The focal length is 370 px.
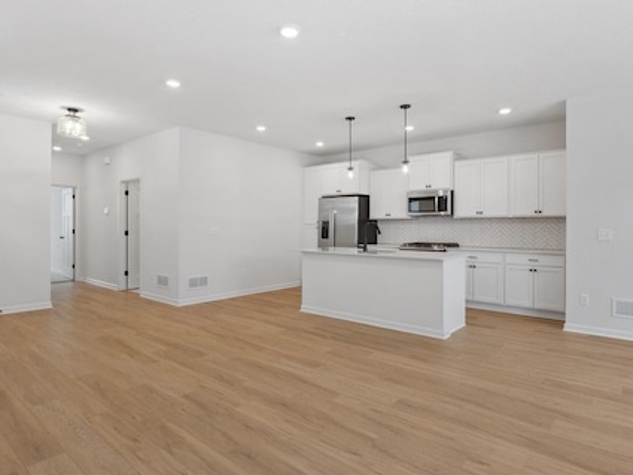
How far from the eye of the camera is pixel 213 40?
10.1ft

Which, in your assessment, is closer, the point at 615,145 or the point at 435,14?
the point at 435,14

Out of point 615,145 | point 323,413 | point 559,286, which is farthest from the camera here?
point 559,286

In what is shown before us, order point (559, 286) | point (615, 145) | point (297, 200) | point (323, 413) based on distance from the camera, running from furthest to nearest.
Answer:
point (297, 200), point (559, 286), point (615, 145), point (323, 413)

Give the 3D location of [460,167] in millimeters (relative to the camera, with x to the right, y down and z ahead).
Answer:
(2338, -1133, 5843)

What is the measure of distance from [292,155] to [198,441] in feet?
20.6

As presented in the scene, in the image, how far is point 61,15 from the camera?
2.74m

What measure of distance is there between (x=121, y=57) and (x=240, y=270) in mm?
4038

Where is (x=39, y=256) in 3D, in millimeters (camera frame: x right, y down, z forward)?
(-4157, 287, 5607)

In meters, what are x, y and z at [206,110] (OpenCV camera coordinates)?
(-1.50, -1.73, 5.01)

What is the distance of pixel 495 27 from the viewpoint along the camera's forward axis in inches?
110

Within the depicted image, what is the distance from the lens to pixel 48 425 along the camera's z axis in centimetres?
232

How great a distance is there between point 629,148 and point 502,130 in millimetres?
2051

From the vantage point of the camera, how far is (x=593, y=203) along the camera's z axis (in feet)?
13.6

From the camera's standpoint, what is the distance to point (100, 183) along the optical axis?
298 inches

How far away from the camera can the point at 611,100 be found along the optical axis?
4028 millimetres

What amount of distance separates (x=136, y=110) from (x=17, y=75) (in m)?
1.35

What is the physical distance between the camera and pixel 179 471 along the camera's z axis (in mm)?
1883

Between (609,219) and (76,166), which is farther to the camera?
(76,166)

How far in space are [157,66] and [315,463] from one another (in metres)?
3.65

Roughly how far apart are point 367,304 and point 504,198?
8.90 ft

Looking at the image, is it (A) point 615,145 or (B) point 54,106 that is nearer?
(A) point 615,145

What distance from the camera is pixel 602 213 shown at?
4112 mm
